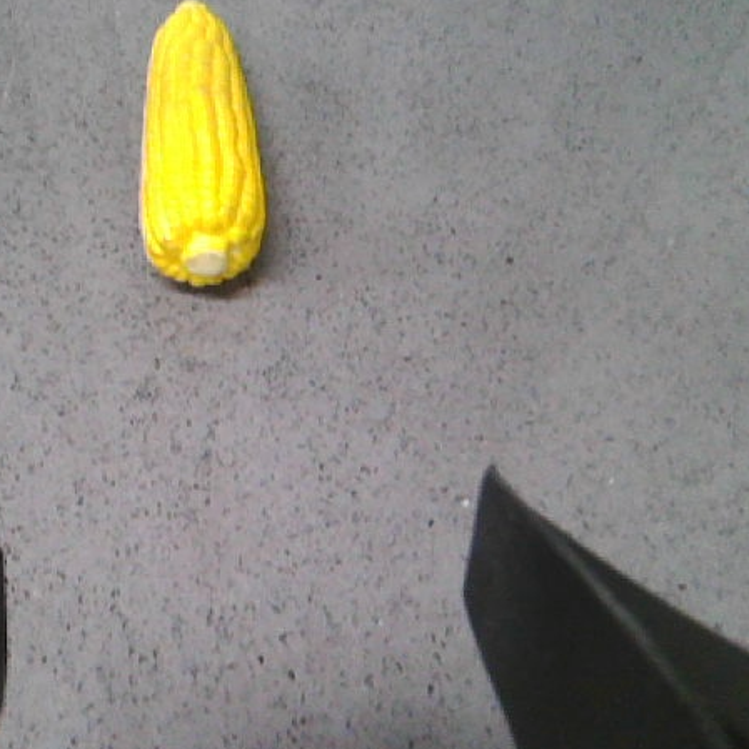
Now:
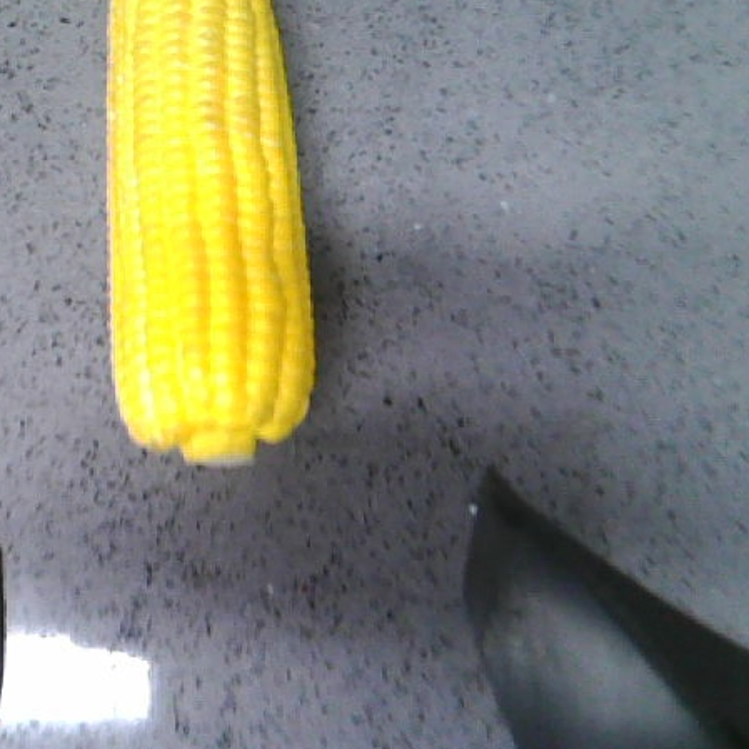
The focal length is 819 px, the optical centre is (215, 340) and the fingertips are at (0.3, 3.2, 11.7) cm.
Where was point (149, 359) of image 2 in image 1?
[162, 187]
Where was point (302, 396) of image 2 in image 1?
[256, 214]
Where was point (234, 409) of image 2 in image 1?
[213, 209]
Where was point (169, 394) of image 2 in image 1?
[174, 206]
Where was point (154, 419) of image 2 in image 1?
[165, 225]
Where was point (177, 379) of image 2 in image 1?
[179, 196]
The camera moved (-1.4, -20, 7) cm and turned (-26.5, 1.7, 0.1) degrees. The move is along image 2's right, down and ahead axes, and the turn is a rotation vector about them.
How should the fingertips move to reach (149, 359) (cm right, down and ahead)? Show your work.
Same point in image 1: (162, 187)
Lens distortion: small
Without the rotation = (162, 187) rotated by (26.5, -1.7, -0.1) degrees = (121, -280)
Disparity in y = -280 - 359 = -639 px
Pixels from centre = -280 - 340 = -620 px
Depth = (focal length · move down - pixels from centre · move ahead) / disparity = (819 · (-20) - (-620) · 7) / (-639) = (-16380 - (-4340)) / (-639) = -12040 / (-639) = 18.8 cm
Right of the camera = (x - centre x) · depth / focal length = (149 - 215) · 18.8 / 819 = -1.5 cm
Down from the camera = (y - centre y) · depth / focal length = (359 - 340) · 18.8 / 819 = 0.4 cm
Offset = (right, down, depth) - fingertips = (-1.5, 0.4, 18.8) - (0.3, 3.2, 11.7) = (-1.8, -2.8, 7.1) cm
If I closed now, would that point be between the fingertips? no
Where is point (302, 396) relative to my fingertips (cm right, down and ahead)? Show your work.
Same point in image 1: (256, 214)
Lens distortion: small
Without the rotation = (256, 214) rotated by (26.5, -1.7, -0.1) degrees = (237, -238)
Disparity in y = -238 - 396 = -634 px
Pixels from centre = -238 - 340 = -578 px
Depth = (focal length · move down - pixels from centre · move ahead) / disparity = (819 · (-20) - (-578) · 7) / (-634) = (-16380 - (-4046)) / (-634) = -12334 / (-634) = 19.5 cm
Right of the camera = (x - centre x) · depth / focal length = (302 - 215) · 19.5 / 819 = 2.1 cm
Down from the camera = (y - centre y) · depth / focal length = (396 - 340) · 19.5 / 819 = 1.3 cm
Offset = (right, down, depth) - fingertips = (2.1, 1.3, 19.5) - (0.3, 3.2, 11.7) = (1.8, -1.9, 7.8) cm
If I closed now, would that point be between the fingertips? no
